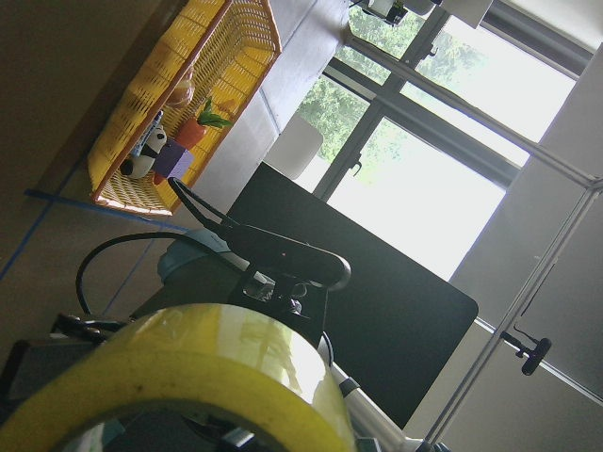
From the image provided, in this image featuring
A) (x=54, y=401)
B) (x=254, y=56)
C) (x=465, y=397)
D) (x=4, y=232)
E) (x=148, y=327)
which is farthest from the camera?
(x=465, y=397)

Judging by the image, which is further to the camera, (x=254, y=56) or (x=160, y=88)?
(x=254, y=56)

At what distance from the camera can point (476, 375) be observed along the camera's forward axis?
1.38 m

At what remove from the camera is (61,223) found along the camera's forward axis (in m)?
0.68

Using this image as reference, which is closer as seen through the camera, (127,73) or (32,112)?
(32,112)

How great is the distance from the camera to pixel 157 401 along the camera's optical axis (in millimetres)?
121

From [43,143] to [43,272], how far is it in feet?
0.85

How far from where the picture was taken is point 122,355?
0.13 meters

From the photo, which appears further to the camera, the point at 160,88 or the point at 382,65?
the point at 382,65

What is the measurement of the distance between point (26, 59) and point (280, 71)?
29.35 inches

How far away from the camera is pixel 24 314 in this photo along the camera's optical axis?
0.73m

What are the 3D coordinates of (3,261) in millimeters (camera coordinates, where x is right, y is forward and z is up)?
(-416, 608, -46)

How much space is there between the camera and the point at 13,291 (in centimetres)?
67.0

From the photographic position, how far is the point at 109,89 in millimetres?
599

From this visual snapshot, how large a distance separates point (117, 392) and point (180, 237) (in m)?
0.35

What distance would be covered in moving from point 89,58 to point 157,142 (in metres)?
0.17

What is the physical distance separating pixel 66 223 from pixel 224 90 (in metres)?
0.38

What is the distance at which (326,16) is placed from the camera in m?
1.19

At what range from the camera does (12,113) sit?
1.573ft

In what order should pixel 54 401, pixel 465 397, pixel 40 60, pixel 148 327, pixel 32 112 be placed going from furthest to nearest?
1. pixel 465 397
2. pixel 32 112
3. pixel 40 60
4. pixel 148 327
5. pixel 54 401

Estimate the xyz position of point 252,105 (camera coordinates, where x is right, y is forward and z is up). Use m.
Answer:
(-0.123, 1.098, 0.308)

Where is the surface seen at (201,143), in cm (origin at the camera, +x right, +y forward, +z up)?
(-20.0, 86.9, 16.9)

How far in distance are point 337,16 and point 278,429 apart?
4.402 ft
